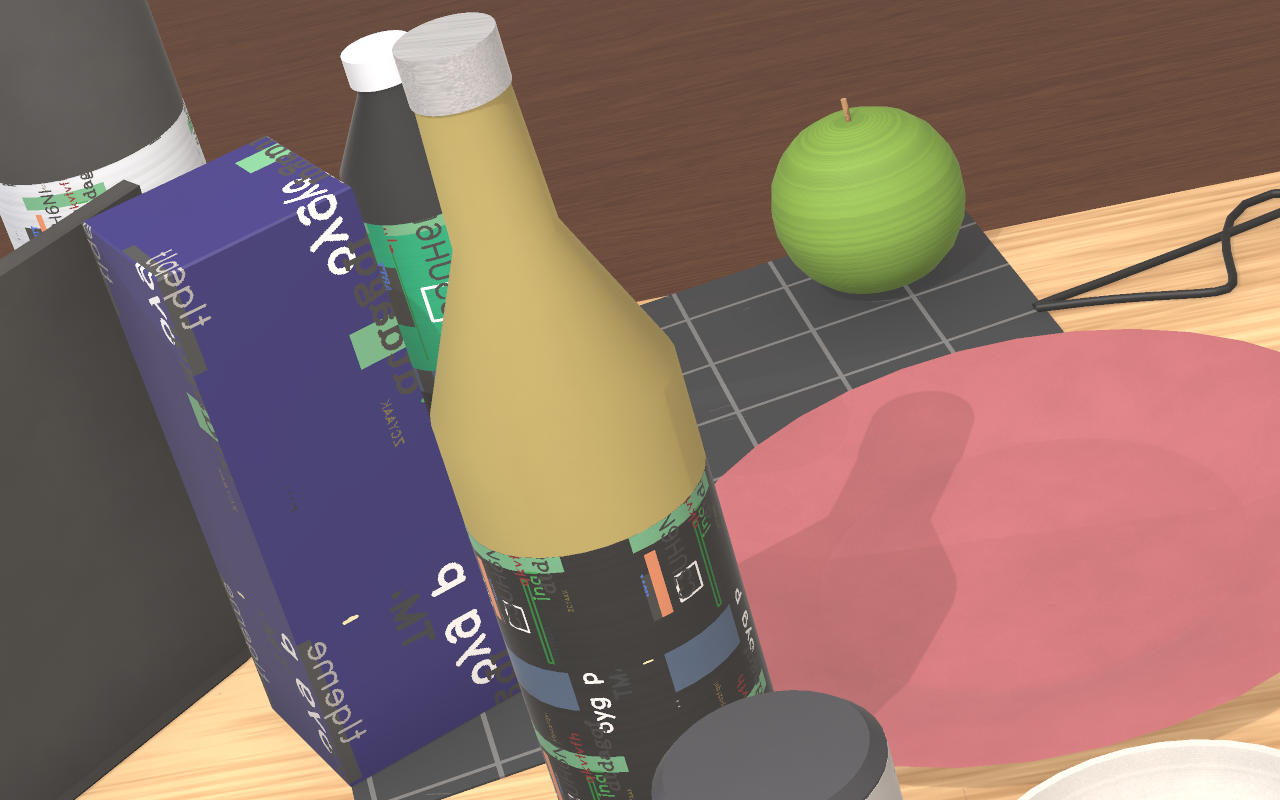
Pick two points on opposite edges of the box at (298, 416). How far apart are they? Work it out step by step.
Actual size ≈ 22.2 cm
Edge pixels: (200, 166), (427, 743)
Size in pixels = √((427 − 200)² + (743 − 166)²) = 620 px
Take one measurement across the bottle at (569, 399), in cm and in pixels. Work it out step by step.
Actual size ≈ 7.4 cm
Edge pixels: (438, 444), (679, 363)
Size in pixels = √((679 − 438)² + (444 − 363)²) = 254 px
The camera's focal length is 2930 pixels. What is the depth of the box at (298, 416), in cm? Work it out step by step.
Distance from the camera = focal length × actual size ÷ size in pixels = 2930 × 22.2 ÷ 620 = 104.9 cm
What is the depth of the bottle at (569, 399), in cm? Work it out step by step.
Distance from the camera = focal length × actual size ÷ size in pixels = 2930 × 7.4 ÷ 254 = 85.4 cm
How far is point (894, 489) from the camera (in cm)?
111.5
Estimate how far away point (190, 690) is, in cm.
111.6
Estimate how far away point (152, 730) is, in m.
1.105
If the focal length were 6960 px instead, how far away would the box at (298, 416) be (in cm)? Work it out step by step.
Distance from the camera = focal length × actual size ÷ size in pixels = 6960 × 22.2 ÷ 620 = 249.2 cm
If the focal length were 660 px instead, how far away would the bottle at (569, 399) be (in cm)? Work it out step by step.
Distance from the camera = focal length × actual size ÷ size in pixels = 660 × 7.4 ÷ 254 = 19.2 cm
